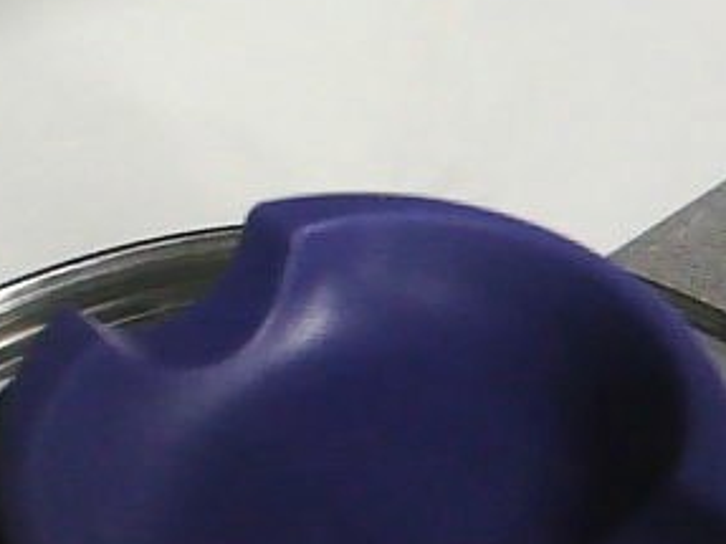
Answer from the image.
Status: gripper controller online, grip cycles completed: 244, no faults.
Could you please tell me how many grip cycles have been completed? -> 244 grip cycles.
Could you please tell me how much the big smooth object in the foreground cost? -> I'm sorry, but its price can't be told from the photo.
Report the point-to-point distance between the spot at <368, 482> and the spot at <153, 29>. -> 30.0 cm.
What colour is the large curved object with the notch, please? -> It is a deep purple-blue.
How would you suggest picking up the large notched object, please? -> I'd suggest closing the gripper gently on its edge and lifting slowly, in case it's slippery or attached to something.
